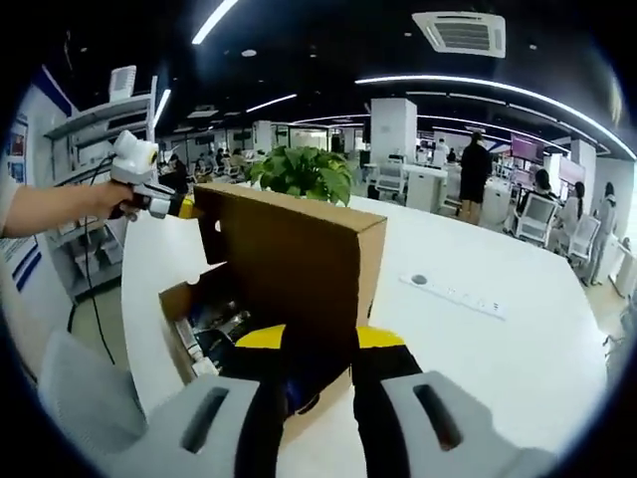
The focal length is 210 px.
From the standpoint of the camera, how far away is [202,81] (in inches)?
119.04

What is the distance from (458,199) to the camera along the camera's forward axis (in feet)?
8.195

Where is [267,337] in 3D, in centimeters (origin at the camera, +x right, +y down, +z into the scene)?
(-2.4, 4.8, 8.9)

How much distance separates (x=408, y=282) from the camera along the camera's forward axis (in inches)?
17.78

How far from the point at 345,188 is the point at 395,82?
15.784 ft

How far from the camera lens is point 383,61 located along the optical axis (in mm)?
2651

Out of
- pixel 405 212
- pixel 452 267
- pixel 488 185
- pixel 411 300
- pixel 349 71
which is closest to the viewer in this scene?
pixel 411 300

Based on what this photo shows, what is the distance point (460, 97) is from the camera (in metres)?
3.362

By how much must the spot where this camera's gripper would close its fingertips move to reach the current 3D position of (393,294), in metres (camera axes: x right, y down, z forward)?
(0.149, 0.071, 0.289)

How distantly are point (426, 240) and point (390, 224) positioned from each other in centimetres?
17.3

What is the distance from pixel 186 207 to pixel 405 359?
293 mm

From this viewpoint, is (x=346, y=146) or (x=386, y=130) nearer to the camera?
(x=386, y=130)

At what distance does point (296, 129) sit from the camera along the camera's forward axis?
582.5 centimetres

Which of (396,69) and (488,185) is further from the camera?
(396,69)

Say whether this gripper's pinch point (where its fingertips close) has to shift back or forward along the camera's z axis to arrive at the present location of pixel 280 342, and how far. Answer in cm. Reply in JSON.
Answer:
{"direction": "back", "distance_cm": 4.4}

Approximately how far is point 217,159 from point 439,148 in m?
6.525

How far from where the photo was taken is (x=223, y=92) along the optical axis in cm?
391.6

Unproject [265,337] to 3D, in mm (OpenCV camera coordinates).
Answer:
(-25, 48, 89)

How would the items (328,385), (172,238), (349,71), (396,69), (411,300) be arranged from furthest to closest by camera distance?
(349,71)
(396,69)
(172,238)
(411,300)
(328,385)

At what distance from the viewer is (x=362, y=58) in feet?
8.737

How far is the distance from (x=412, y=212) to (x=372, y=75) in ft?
13.329

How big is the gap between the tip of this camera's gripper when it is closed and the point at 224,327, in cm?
22.5

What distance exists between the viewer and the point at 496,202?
2015 mm

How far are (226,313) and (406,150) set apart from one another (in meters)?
5.644

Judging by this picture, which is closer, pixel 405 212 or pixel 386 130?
pixel 405 212

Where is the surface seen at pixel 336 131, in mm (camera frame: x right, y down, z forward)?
(548, -3124, 5777)

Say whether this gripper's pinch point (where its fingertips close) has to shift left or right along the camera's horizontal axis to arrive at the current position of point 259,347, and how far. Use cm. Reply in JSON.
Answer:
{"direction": "left", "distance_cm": 3.7}
